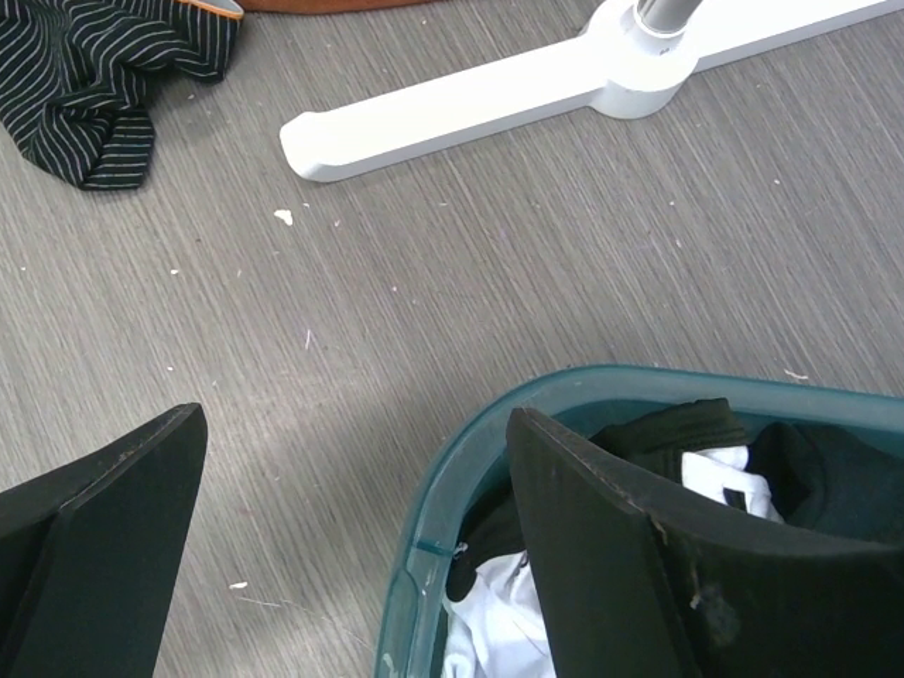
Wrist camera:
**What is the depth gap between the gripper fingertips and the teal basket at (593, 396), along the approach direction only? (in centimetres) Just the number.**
4.7

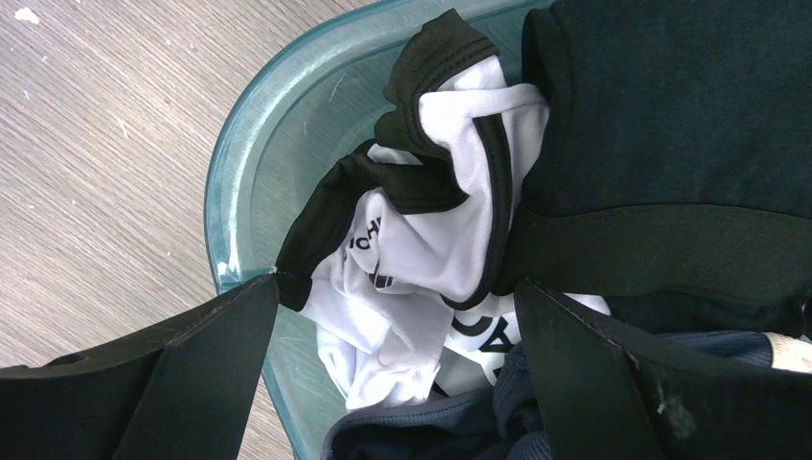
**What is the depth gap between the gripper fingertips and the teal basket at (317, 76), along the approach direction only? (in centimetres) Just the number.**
4.1

